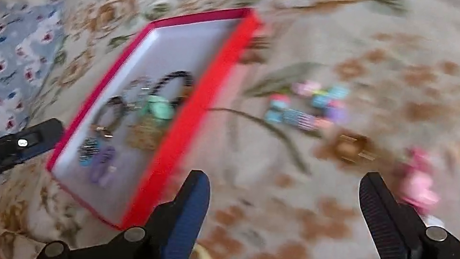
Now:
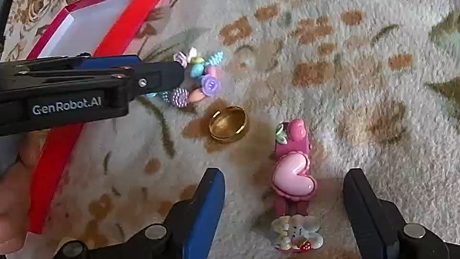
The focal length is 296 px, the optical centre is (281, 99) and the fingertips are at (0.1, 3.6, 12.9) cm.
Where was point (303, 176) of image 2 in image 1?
[428, 190]
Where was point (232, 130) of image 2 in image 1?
[357, 153]
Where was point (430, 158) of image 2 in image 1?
out of view
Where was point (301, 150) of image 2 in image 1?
[424, 170]
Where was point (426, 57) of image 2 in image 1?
out of view
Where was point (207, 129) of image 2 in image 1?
[334, 150]
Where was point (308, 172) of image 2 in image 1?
[431, 187]
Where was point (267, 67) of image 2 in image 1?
[382, 103]
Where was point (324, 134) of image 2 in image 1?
[437, 159]
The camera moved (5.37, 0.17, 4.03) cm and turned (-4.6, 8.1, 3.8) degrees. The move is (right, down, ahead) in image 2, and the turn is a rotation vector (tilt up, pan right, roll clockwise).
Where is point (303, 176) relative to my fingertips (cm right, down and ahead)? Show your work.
Same point in image 1: (428, 190)
Lens distortion: too large to triangulate
Estimated depth: about 12.0 cm
Right of the camera = (x - centre x) * depth / focal length = (303 - 281) * 12.0 / 296 = 0.9 cm
Down from the camera = (y - centre y) * depth / focal length = (176 - 99) * 12.0 / 296 = 3.1 cm
From the fingertips = (right, down, depth) - fingertips = (0.9, 3.1, 12.0) - (0.1, 3.6, 12.9) = (0.8, -0.5, -0.9) cm
If I closed now, would that point be between the fingertips? yes
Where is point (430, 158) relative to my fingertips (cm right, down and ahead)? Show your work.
Same point in image 1: out of view, so can't triangulate
Estimated depth: about 11.1 cm
Right of the camera: about 6.2 cm
Down from the camera: about 2.5 cm
From the fingertips = (right, down, depth) - fingertips = (6.2, 2.5, 11.1) - (0.1, 3.6, 12.9) = (6.1, -1.1, -1.8) cm
If I closed now, would that point be between the fingertips? no
